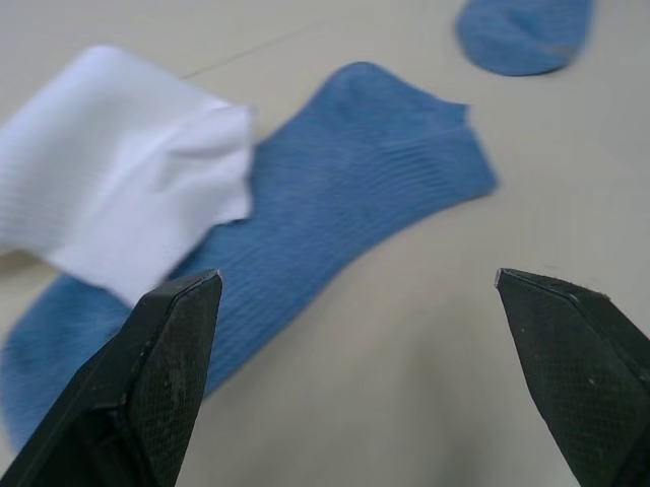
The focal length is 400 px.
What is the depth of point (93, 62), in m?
0.16
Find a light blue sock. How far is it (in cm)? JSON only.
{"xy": [515, 38], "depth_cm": 23.2}
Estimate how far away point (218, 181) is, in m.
0.15
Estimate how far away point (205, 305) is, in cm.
8.8
